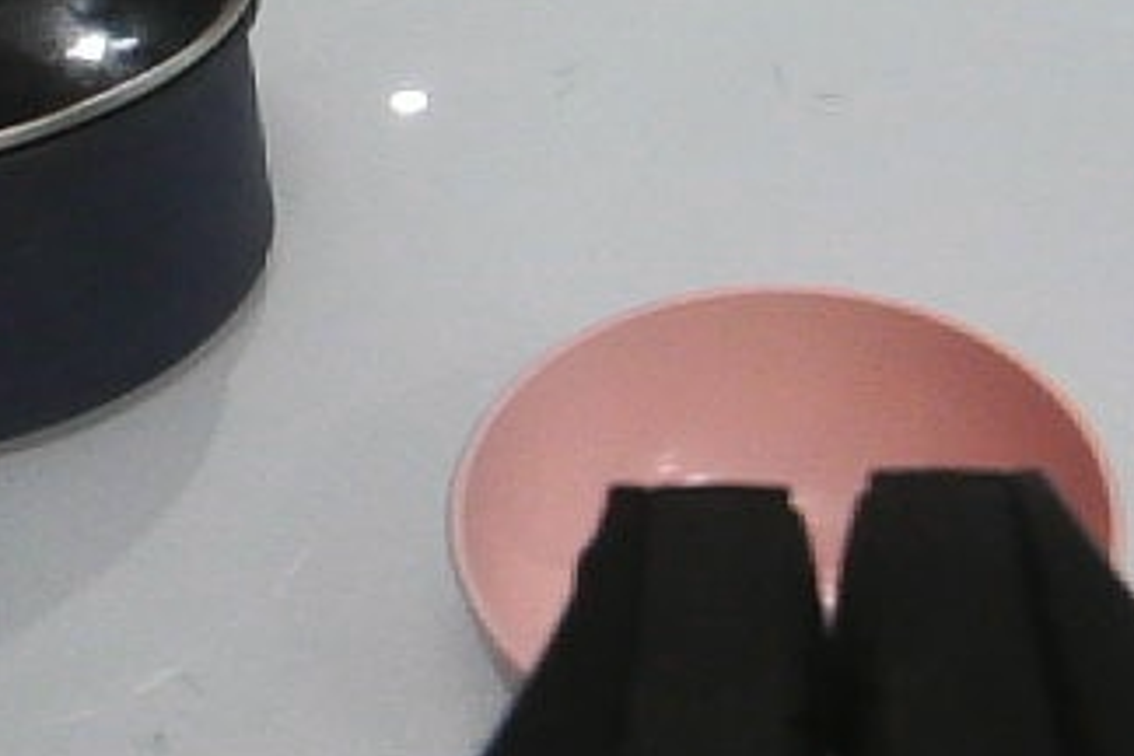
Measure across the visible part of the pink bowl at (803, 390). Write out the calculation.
Real size ≈ 13.5 cm
Opposite edges: (453, 515), (1057, 394)
Size in the image = √((1057 - 453)² + (515 - 394)²) = 616 px
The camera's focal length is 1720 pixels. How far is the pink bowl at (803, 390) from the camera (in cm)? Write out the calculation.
Distance from the camera = focal length · real size / size in the image = 1720 · 13.5 / 616 = 37.7 cm
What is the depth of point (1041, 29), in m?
0.642
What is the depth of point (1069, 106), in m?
0.593
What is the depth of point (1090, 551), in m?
0.102
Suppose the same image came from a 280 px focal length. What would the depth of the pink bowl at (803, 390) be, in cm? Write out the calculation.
Distance from the camera = focal length · real size / size in the image = 280 · 13.5 / 616 = 6.1 cm
